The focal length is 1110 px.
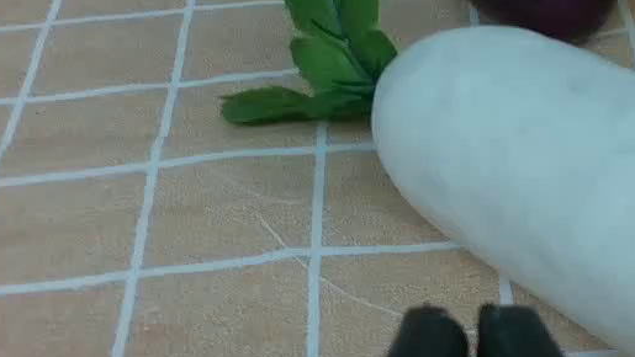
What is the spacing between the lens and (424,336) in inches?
4.15

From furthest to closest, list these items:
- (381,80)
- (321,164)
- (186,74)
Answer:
(186,74) > (321,164) > (381,80)

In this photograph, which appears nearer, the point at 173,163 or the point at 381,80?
the point at 381,80

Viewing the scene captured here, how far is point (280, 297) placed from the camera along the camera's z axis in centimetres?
29.0

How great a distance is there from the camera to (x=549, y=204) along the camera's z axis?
0.785 feet

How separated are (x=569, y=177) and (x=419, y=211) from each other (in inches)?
2.20

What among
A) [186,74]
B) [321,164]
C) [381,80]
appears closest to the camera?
[381,80]

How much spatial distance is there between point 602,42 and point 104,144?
0.506 ft

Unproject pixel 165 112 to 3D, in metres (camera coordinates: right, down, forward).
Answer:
(-0.046, -0.020, 0.349)

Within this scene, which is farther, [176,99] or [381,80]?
[176,99]

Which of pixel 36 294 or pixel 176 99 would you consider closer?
pixel 36 294

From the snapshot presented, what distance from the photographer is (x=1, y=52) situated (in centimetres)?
38.5

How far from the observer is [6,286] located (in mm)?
310

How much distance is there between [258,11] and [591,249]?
0.18m

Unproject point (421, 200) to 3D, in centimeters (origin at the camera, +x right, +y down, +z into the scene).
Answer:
(2.6, 0.5, 27.6)

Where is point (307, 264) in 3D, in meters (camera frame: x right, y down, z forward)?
(-0.002, 0.022, 0.296)

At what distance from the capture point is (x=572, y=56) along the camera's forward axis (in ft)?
0.85

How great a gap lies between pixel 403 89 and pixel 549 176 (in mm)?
48

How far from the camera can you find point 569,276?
241 mm

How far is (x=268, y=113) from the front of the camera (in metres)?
0.33

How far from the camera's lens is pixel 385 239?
0.30 meters

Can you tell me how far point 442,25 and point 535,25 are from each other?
0.140 ft

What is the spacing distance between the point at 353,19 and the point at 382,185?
0.154 feet
